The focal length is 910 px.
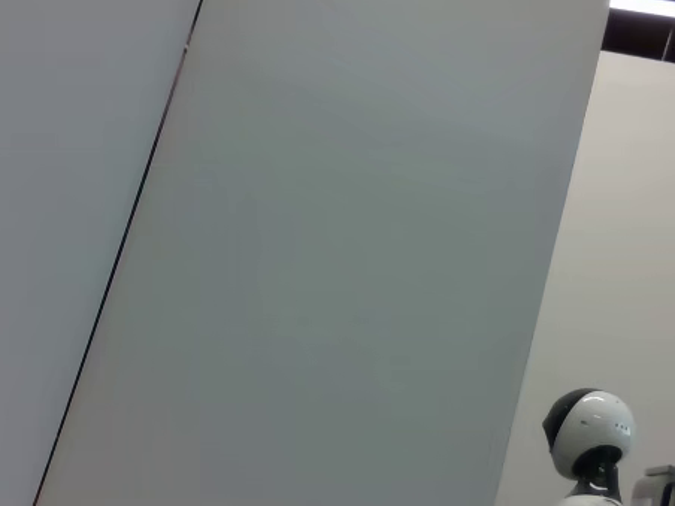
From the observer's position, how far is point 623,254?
3.17 m

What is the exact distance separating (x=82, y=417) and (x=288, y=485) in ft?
0.65

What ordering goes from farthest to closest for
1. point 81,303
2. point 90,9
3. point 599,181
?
point 599,181, point 81,303, point 90,9

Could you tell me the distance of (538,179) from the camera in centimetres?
84.5

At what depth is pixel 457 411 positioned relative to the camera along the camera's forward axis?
2.684ft

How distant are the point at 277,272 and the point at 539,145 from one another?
266 millimetres

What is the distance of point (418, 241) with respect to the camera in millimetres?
838

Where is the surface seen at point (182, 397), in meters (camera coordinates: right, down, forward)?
(-0.141, 0.132, 0.819)

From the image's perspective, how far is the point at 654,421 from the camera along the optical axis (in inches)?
119.41

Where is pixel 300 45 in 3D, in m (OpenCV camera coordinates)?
(-0.035, -0.197, 0.875)

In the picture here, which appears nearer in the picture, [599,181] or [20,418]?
[20,418]

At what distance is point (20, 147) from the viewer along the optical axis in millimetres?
626

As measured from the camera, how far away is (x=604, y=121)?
3.29 m

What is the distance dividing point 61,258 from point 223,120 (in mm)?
221

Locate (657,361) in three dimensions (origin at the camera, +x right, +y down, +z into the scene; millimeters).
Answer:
(1054, 363, 3082)

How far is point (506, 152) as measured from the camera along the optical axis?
33.43 inches

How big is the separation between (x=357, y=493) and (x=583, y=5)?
49.2 cm

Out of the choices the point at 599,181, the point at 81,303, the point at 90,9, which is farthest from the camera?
the point at 599,181

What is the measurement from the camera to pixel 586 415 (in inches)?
82.21

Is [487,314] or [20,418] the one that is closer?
[20,418]

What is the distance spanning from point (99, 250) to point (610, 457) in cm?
159.4

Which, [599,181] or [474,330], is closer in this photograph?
[474,330]

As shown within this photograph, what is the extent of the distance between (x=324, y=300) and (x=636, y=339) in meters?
2.49
